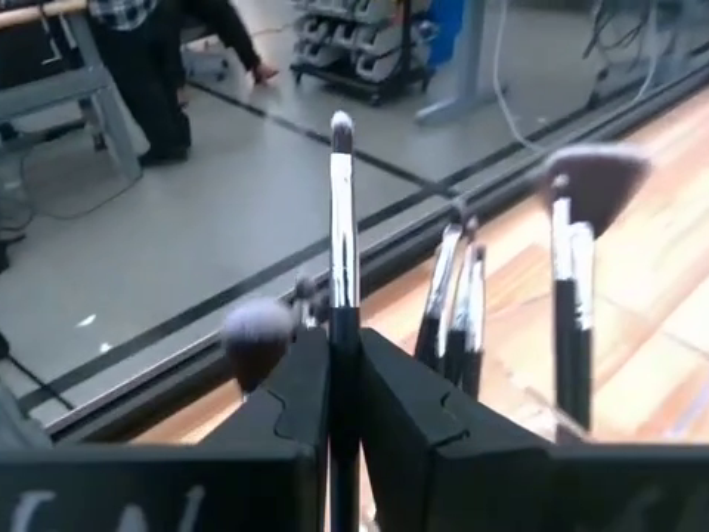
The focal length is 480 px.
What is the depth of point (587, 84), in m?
2.65
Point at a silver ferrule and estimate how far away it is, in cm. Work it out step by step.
Pixel: (581, 229)
Edges: (581, 222), (581, 328)
Size in pixels = 328 − 222 = 106 px
Real size ≈ 4.0 cm
Depth = focal length × real size ÷ size in pixels = 480 × 4.0 ÷ 106 = 18.1 cm
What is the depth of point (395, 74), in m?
2.81
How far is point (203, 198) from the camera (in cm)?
216.3
